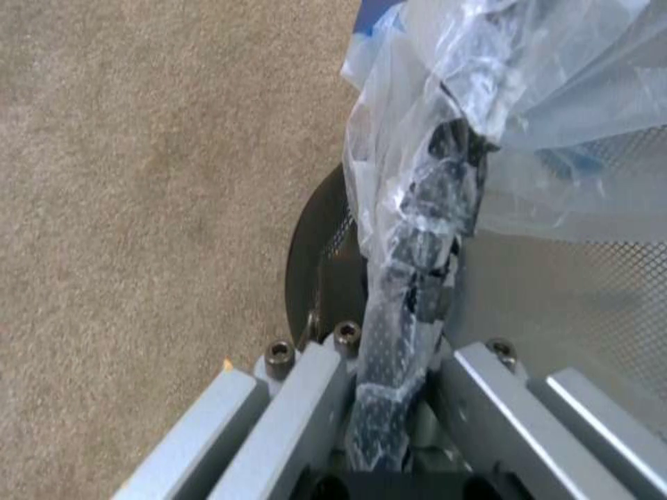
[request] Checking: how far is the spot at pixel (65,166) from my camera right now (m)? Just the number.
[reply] 0.331
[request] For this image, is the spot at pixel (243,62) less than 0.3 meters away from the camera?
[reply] No
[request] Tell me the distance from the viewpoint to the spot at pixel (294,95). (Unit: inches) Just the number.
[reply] 14.6
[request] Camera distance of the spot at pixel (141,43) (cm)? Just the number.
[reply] 35.2
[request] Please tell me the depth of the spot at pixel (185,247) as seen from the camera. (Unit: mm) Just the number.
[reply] 342
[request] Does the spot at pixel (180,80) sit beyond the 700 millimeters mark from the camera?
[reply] No
